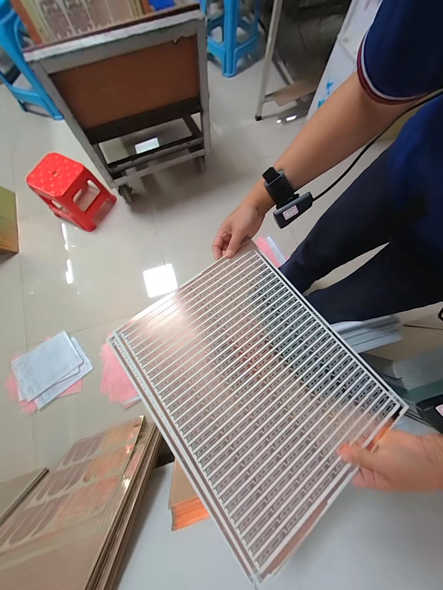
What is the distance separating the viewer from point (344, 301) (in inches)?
23.62

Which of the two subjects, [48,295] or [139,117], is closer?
[139,117]

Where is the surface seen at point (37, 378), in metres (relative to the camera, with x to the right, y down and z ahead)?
(-0.941, 0.429, 0.992)

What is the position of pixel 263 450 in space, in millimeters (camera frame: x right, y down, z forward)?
(62, 232, 290)

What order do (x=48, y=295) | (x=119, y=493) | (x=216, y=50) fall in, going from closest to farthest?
1. (x=119, y=493)
2. (x=216, y=50)
3. (x=48, y=295)

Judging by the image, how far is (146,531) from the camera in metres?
0.58

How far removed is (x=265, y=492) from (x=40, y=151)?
2.19 m

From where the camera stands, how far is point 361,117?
267 millimetres

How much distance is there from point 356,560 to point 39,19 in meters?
2.08

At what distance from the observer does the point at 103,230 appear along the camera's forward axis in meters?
1.26

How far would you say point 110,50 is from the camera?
2.115 ft

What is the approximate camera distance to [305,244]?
0.64 m

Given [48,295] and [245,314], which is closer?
[245,314]

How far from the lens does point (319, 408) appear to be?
12.20 inches

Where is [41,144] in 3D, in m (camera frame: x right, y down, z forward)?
(-1.296, -1.080, 1.395)

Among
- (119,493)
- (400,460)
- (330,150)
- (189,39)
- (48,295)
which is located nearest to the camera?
(400,460)

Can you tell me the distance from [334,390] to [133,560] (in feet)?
2.29

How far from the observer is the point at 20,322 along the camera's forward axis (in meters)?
2.03

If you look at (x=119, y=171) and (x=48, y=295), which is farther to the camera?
(x=48, y=295)

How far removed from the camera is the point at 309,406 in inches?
12.26

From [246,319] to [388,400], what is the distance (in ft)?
0.86

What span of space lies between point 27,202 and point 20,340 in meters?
1.52

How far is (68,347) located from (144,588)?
94.5cm
